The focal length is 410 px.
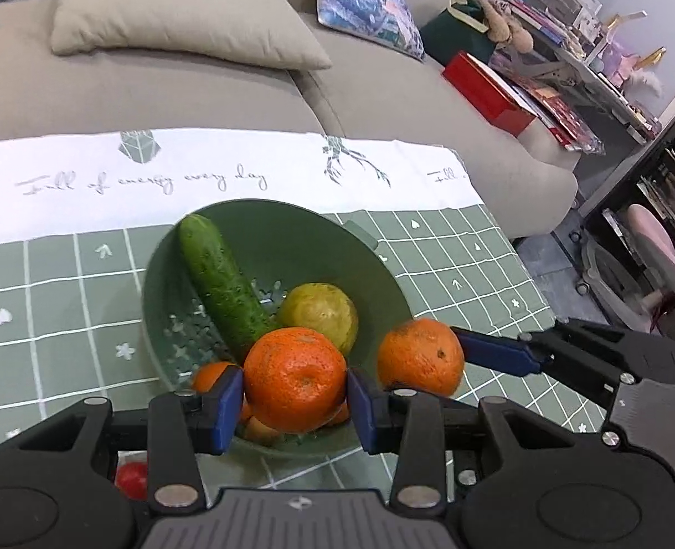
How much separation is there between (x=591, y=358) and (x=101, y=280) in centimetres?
33.9

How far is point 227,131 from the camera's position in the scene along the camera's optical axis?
0.484 m

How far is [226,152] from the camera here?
0.458 metres

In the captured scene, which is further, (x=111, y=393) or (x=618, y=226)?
(x=618, y=226)

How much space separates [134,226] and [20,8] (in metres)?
0.599

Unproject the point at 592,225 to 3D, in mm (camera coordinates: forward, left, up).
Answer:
(2018, -1462, 276)

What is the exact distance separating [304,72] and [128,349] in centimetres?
61.2

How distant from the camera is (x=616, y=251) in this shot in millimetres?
1900

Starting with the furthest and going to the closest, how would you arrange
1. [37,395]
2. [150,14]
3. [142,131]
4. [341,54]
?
[341,54]
[150,14]
[142,131]
[37,395]

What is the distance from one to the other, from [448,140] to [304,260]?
562 millimetres

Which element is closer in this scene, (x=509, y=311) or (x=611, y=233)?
(x=509, y=311)

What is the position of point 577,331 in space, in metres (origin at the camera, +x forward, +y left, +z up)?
(0.190, -0.127, -0.029)

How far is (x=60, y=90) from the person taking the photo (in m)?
0.398

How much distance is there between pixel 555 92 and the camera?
3.893ft

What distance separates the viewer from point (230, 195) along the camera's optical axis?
41.8 centimetres

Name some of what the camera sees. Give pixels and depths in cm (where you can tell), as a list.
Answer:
- cucumber (225,290): 26.4 cm
- green strainer bowl (314,245): 34.2 cm
- orange mandarin (294,378): 14.0 cm
- pink chair (669,252)
- small red fruit (131,478): 20.3 cm
- yellow-green fruit (319,309): 30.2 cm

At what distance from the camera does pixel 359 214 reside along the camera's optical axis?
49.1cm

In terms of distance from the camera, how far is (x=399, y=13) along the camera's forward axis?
0.932m
